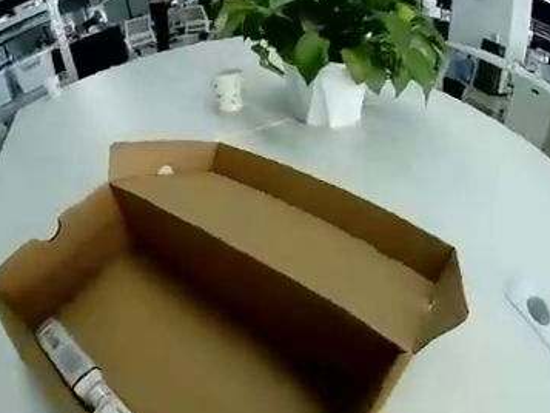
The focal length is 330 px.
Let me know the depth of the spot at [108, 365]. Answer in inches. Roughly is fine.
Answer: 9 inches.
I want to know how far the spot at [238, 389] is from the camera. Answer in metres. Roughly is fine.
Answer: 0.21 metres.
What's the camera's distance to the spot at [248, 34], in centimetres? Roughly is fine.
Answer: 48 centimetres.
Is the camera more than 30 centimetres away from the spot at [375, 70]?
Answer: Yes.
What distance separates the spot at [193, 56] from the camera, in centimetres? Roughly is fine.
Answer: 120 centimetres.
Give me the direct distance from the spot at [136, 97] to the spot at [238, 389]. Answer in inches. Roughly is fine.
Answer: 32 inches.
